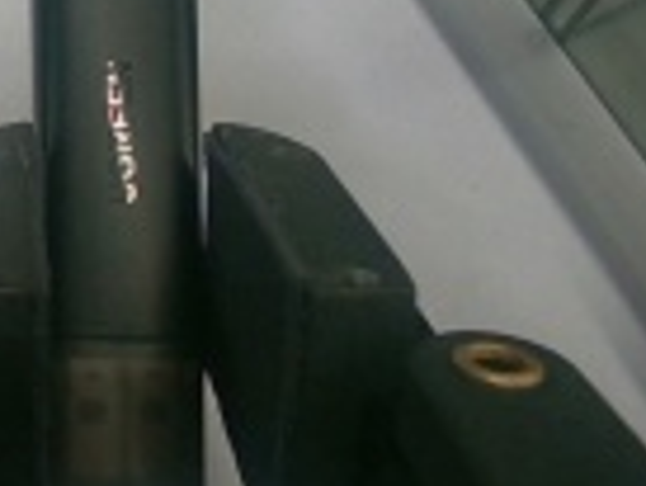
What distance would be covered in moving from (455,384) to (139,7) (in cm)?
4.5

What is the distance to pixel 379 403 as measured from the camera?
0.264 ft

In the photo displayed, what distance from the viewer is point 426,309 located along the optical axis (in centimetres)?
14.2

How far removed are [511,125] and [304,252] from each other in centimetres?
7.8

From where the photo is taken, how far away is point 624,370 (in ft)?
0.472

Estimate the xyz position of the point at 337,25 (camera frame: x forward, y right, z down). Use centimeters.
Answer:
(15.2, 0.1, -3.1)

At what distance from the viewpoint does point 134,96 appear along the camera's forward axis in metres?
0.094

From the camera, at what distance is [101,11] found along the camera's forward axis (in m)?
0.094

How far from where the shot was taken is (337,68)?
15.0 centimetres

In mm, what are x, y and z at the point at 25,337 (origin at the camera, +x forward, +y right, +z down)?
(73, -22, 7)

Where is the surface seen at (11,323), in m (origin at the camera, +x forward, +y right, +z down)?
(0.072, -0.023, 0.006)

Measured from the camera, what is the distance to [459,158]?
0.490ft

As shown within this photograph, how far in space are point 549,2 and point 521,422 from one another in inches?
3.69

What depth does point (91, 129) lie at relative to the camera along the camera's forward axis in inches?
3.69

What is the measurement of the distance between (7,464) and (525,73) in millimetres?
102

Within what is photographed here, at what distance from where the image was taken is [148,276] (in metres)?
0.093

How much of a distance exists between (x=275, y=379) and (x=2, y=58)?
8.3 cm
